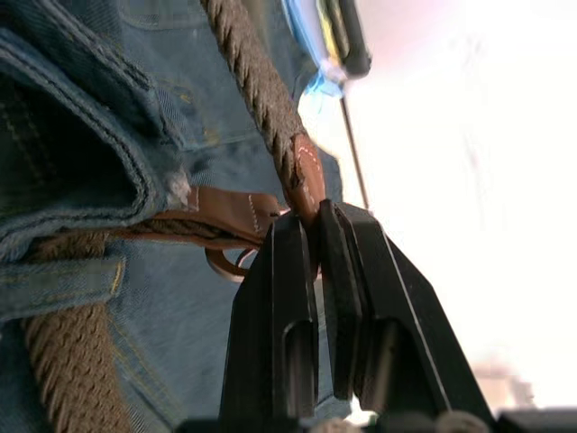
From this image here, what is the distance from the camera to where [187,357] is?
200mm

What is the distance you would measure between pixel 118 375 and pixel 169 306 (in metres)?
0.045

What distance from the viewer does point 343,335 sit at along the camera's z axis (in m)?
0.063

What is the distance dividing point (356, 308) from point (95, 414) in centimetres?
12.1

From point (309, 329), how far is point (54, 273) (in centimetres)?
10.0

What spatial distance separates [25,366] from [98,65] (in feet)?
0.343

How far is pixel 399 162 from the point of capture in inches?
25.75

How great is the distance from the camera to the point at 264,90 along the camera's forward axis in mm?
88

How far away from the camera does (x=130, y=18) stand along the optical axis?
0.688 ft

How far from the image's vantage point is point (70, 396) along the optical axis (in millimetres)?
122

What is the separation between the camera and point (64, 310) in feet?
0.404

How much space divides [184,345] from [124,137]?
142 mm

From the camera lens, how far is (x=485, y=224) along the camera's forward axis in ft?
2.030

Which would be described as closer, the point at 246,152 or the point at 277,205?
the point at 277,205

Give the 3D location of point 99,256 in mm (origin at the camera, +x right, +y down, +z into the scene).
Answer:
(-75, 18, 139)

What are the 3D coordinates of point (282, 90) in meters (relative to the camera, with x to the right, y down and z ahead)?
(-0.002, -0.033, 0.097)

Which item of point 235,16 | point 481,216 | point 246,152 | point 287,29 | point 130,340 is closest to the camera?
point 235,16

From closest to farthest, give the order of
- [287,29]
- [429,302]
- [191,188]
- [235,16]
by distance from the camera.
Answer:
[429,302]
[235,16]
[191,188]
[287,29]

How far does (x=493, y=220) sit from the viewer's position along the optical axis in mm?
613

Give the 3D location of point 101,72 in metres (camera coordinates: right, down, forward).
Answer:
(-0.055, -0.040, 0.101)

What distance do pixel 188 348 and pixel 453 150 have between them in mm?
570

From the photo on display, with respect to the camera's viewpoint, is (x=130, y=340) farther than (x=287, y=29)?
No

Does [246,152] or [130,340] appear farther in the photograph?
[246,152]
